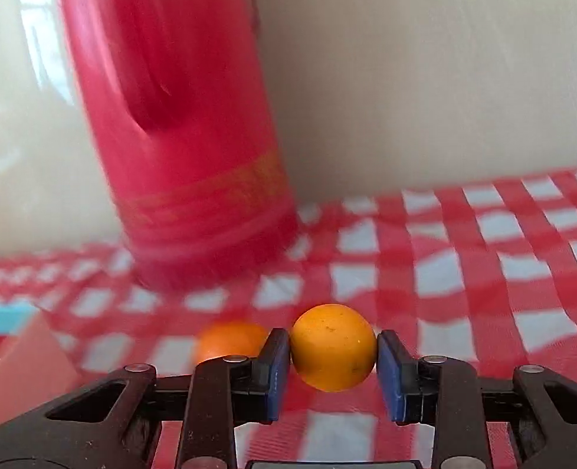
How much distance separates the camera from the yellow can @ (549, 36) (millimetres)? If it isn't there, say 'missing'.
missing
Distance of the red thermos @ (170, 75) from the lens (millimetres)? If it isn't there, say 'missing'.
257
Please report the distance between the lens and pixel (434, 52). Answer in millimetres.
357
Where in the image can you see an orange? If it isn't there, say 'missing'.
(333, 346)
